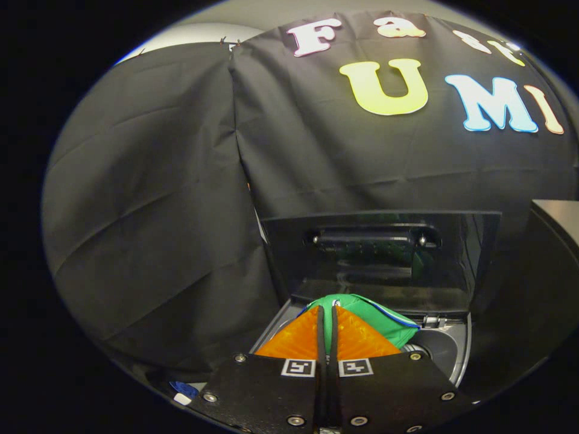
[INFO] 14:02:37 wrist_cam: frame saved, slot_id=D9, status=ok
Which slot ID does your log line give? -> D9
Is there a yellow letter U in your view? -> Yes
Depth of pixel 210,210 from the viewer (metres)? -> Approximately 0.661 meters
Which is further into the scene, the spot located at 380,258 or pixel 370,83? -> Pixel 370,83
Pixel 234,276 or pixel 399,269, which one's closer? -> Pixel 399,269
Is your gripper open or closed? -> Closed, or nearly so
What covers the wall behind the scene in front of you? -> Black cloth
